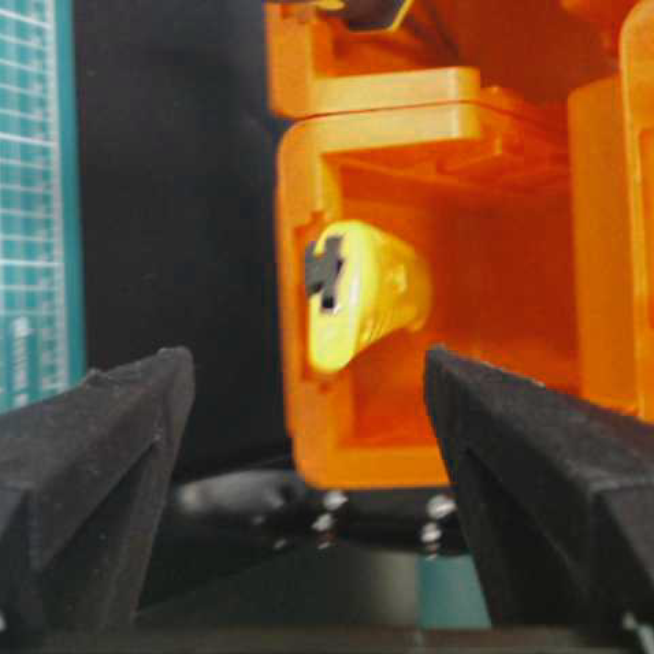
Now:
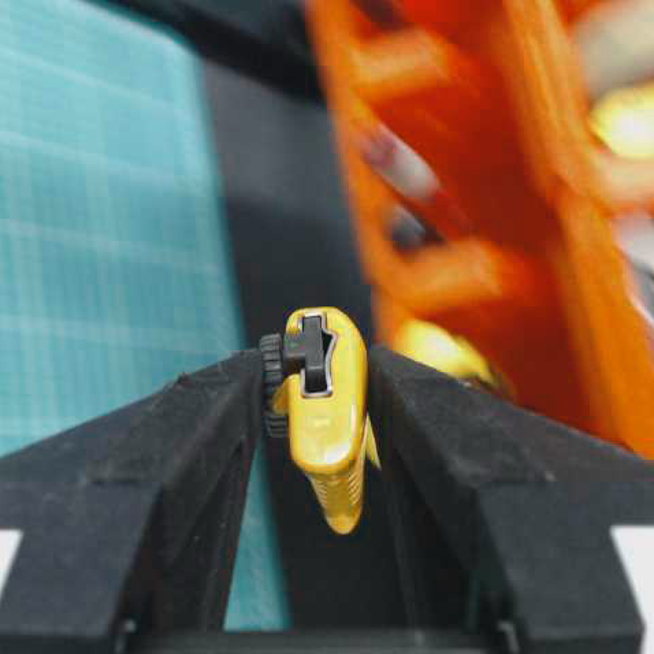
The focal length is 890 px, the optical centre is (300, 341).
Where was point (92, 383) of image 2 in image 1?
out of view
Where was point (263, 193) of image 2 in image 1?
out of view
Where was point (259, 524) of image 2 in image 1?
[77, 191]
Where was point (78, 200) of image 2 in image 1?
out of view
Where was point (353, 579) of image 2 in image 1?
[204, 290]
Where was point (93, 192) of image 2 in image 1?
out of view
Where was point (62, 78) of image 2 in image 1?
out of view
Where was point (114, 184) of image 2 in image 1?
out of view
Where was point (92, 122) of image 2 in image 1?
out of view
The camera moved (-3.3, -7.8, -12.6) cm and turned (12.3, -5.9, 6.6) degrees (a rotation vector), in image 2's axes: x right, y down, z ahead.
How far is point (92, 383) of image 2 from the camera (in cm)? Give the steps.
Same point in image 1: out of view, so can't triangulate
Depth by eye: about 45.4 cm
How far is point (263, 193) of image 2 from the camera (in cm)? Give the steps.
Same point in image 1: out of view, so can't triangulate
Depth by eye: about 60.2 cm
